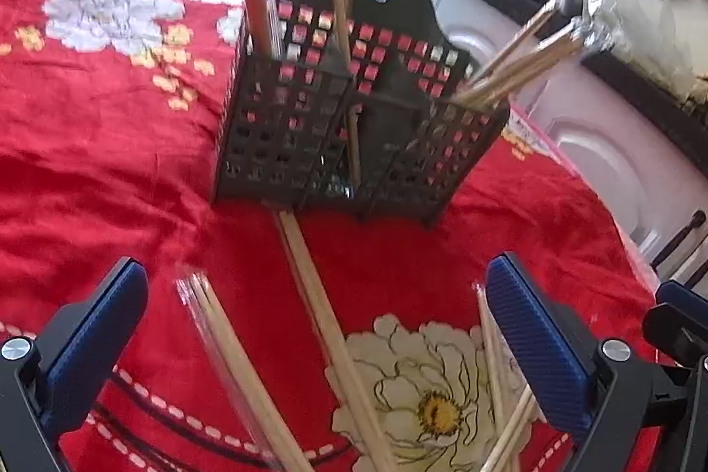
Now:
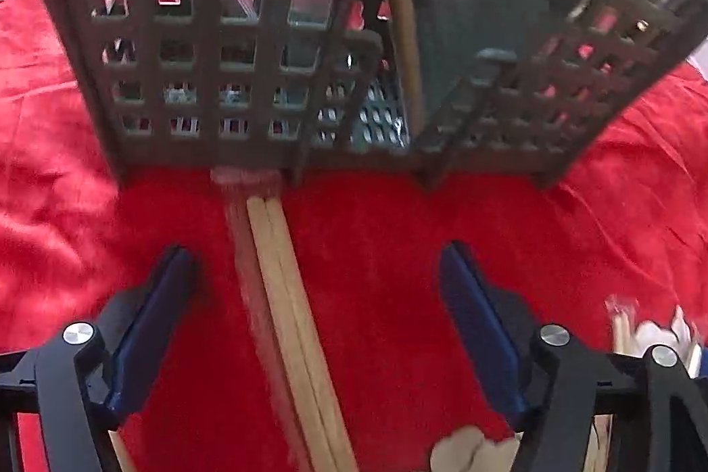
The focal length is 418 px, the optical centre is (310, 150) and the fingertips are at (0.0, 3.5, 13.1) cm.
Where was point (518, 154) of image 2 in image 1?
[409, 204]
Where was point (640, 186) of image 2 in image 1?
[495, 230]
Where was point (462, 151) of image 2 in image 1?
[378, 200]
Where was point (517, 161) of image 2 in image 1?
[410, 209]
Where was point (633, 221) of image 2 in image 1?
[490, 247]
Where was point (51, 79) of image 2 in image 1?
[169, 147]
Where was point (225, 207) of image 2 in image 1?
[269, 214]
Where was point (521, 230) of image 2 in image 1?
[414, 243]
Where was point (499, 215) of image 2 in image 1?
[403, 235]
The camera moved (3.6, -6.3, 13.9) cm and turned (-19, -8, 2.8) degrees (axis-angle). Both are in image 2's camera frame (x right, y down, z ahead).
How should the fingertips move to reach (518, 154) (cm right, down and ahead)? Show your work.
In image 1: (409, 204)
Lens distortion: large, but it mostly cancels out here
With the camera's turn undone = (409, 204) rotated by (19, 8, -2.8) degrees = (475, 56)
Parallax in y = 56 - 154 = -98 px
Pixels from centre = 56 - 150 = -94 px
Depth = (focal length * move down - pixels from centre * move ahead) / parallax = (418 * (-6.3) - (-94) * 13.9) / (-98) = (-2633.4 - (-1306.6)) / (-98) = -1326.8 / (-98) = 13.5 cm
Right of the camera ~ 7.4 cm
Down from the camera ~ 0.1 cm
Offset = (right, down, depth) - fingertips = (7.4, 0.1, 13.5) - (0.0, 3.5, 13.1) = (7.4, -3.4, 0.4) cm
Between the fingers? no
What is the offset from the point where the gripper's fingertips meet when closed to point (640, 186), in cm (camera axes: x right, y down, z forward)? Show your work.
In image 1: (495, 230)
Lens distortion: large, but it mostly cancels out here
With the camera's turn undone = (495, 230) rotated by (19, 8, -2.8) degrees = (570, 79)
Parallax in y = 79 - 186 = -107 px
Pixels from centre = 79 - 150 = -71 px
Depth = (focal length * move down - pixels from centre * move ahead) / parallax = (418 * (-6.3) - (-71) * 13.9) / (-107) = (-2633.4 - (-986.9)) / (-107) = -1646.5 / (-107) = 15.4 cm
Right of the camera ~ 15.9 cm
Down from the camera ~ 1.7 cm
Offset = (right, down, depth) - fingertips = (15.9, 1.7, 15.4) - (0.0, 3.5, 13.1) = (15.9, -1.8, 2.3) cm
Between the fingers? no
